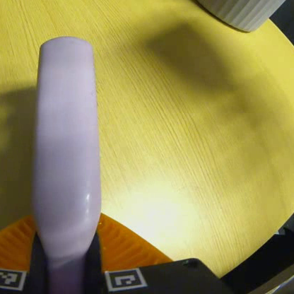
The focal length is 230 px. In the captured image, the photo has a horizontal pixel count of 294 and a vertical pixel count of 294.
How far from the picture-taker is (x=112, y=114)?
0.191m

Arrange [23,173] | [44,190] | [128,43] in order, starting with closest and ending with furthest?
[44,190] → [23,173] → [128,43]

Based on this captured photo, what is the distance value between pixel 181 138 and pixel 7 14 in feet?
0.786

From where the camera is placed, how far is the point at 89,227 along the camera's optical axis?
0.327 feet

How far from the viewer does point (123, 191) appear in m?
0.181

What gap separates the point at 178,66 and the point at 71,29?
0.128 metres

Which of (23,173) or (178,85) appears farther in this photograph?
(178,85)

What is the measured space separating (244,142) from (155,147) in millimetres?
121

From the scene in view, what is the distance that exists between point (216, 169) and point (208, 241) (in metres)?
0.082

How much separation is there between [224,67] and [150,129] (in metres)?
0.162

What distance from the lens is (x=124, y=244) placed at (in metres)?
0.111

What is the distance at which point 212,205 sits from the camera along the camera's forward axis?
8.43 inches

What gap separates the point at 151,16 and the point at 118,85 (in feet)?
0.467

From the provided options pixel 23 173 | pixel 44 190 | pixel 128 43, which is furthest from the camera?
pixel 128 43

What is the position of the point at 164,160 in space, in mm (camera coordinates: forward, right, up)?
(202, 16, -14)

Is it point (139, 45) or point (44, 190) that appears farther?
point (139, 45)

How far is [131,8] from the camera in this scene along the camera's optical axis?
0.246 meters

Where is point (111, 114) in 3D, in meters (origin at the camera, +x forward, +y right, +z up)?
(0.191, -0.030, 0.032)

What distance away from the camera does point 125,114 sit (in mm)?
196

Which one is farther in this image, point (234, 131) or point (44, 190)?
point (234, 131)

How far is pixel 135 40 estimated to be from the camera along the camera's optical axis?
0.229 metres

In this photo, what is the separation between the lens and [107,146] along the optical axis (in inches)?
7.22

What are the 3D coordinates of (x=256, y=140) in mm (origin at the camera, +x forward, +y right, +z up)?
(265, 143, 3)
